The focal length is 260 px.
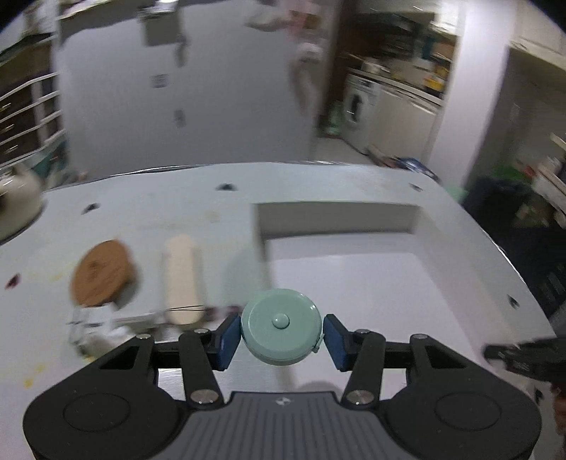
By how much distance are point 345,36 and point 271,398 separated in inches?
140.24

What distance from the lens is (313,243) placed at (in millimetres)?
366

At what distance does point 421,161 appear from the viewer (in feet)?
5.77

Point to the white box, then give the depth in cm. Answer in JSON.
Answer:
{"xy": [336, 219], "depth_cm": 37.7}

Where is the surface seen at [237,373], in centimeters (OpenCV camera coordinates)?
(-4.2, 10.7, 22.9)

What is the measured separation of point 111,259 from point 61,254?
5.12 inches

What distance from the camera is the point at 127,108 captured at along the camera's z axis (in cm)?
81.8

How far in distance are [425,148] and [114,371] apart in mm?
2188

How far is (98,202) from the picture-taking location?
15.60 inches

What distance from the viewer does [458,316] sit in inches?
11.62

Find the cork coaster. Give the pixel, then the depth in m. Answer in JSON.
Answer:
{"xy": [102, 274], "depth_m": 0.264}

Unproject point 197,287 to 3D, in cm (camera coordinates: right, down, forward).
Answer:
(-9.3, 3.1, 27.9)

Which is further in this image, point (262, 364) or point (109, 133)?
point (109, 133)

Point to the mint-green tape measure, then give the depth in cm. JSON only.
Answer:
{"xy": [281, 326], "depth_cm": 13.6}

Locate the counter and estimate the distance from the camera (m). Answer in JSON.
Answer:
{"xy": [148, 212], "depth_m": 0.385}

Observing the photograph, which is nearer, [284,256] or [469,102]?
[284,256]

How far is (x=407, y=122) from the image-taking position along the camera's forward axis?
1.82m

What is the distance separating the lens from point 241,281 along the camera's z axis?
1.015 feet

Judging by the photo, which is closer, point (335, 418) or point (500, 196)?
point (335, 418)

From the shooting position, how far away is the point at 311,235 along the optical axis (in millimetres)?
378

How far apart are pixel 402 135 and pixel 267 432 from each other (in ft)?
7.93
